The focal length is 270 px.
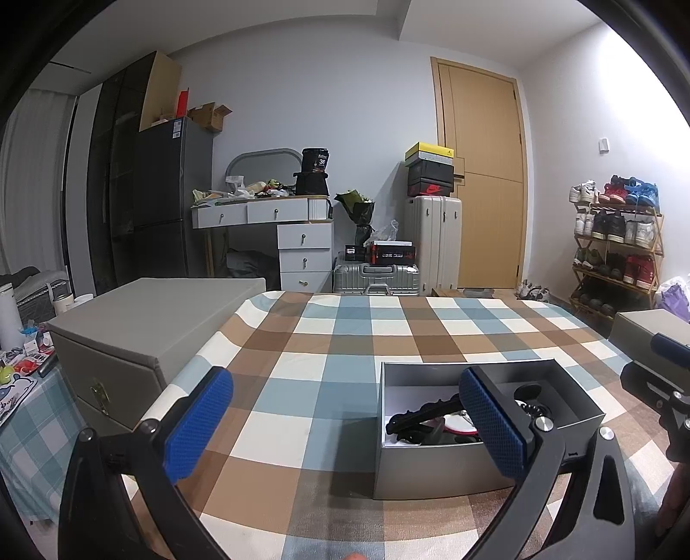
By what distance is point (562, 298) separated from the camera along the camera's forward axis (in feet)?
5.215

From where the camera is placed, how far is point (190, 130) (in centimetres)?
139.2

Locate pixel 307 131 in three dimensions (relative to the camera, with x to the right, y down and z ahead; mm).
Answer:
(-300, -1285, 1793)

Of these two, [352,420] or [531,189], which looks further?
[531,189]

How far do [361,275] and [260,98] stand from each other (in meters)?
1.756

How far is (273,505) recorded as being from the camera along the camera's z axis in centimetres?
13.8

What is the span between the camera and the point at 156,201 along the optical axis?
1.463m

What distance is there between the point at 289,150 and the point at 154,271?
4.541 feet

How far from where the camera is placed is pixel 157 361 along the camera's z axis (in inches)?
9.29

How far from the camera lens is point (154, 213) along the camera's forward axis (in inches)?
58.66

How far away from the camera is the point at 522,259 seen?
2.078m

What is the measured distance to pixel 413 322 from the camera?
0.458 metres

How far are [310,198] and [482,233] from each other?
148.6 centimetres

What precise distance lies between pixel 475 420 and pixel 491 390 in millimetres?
14

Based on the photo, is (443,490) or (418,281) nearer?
(443,490)

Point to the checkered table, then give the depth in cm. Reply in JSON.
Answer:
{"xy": [345, 345], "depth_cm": 38.1}

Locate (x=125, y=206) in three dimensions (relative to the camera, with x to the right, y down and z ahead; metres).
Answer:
(-1.793, -0.710, 1.511)

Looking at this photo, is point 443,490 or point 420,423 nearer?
point 443,490
